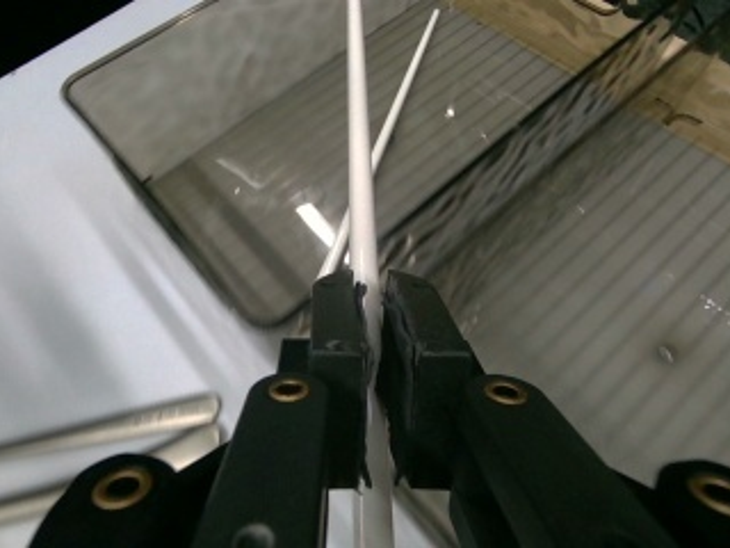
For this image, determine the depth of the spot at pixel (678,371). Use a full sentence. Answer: The estimated depth of the spot at pixel (678,371) from the camera is 0.223m.
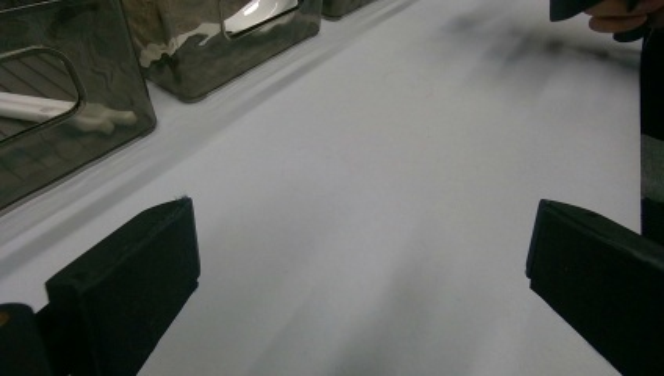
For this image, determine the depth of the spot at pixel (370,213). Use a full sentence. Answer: The estimated depth of the spot at pixel (370,213) from the camera is 0.179m.
